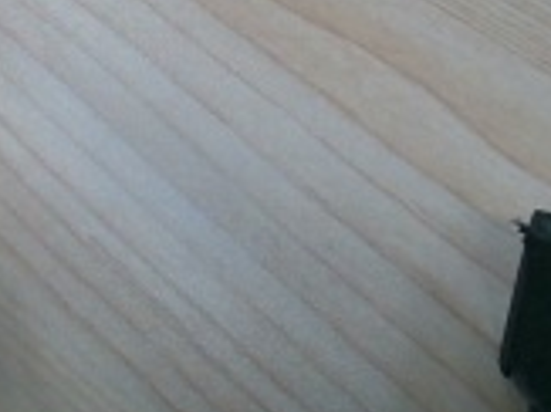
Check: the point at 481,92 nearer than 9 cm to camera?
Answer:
No.
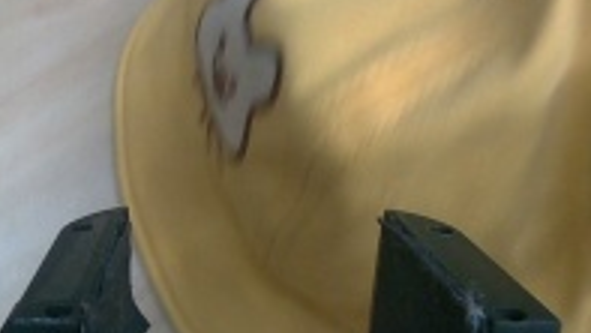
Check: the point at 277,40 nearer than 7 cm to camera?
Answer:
No.
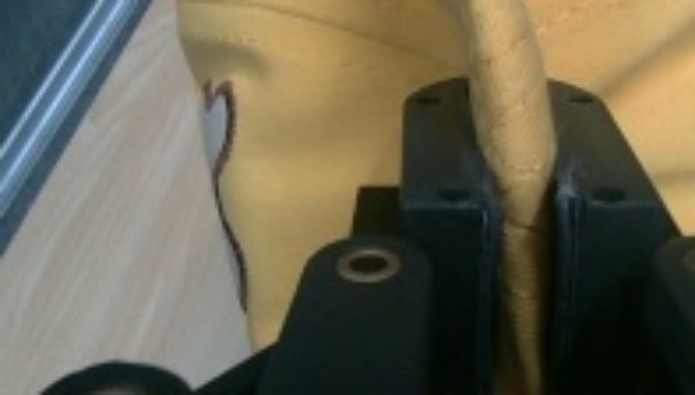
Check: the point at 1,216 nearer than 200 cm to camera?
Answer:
Yes.
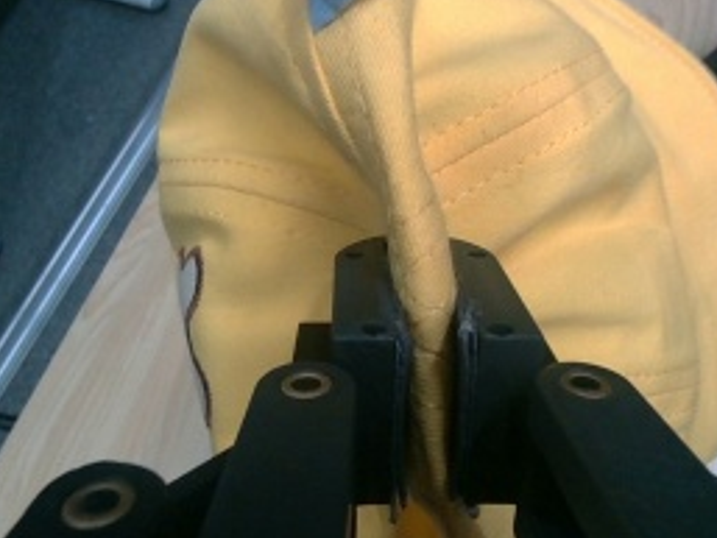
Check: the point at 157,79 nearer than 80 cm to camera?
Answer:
No.
